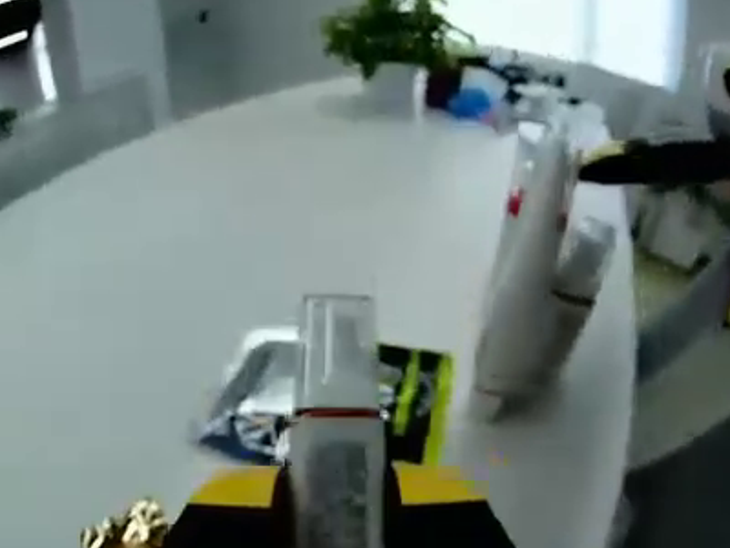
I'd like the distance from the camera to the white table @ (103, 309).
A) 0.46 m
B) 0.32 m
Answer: B) 0.32 m
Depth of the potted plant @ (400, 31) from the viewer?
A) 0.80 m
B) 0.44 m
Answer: A) 0.80 m
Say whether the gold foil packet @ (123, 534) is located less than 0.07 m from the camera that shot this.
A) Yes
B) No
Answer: B) No
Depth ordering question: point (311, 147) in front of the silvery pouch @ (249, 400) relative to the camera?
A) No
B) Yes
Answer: A) No
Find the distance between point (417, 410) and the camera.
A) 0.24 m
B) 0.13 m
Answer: A) 0.24 m
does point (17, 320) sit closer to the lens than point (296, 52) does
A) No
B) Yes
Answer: B) Yes
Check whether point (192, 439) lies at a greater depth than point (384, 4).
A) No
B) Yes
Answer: A) No
